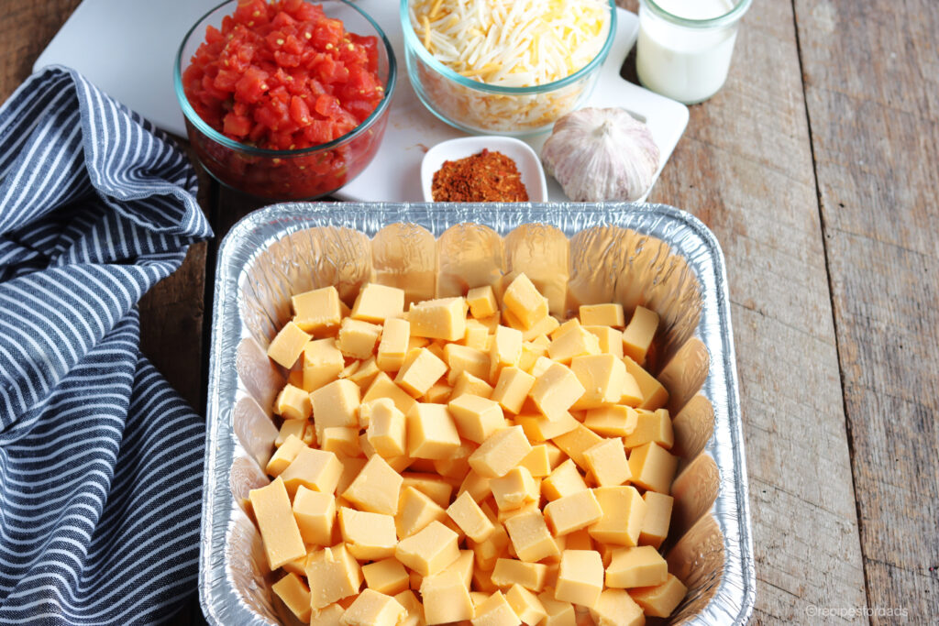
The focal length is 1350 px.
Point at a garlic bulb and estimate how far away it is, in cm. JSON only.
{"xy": [601, 155], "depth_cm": 72.0}
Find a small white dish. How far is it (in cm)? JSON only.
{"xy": [493, 146], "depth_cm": 74.8}
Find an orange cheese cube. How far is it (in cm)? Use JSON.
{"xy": [276, 523], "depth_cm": 59.8}
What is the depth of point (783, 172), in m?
0.78
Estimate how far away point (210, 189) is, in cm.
75.6
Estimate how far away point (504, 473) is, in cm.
59.9
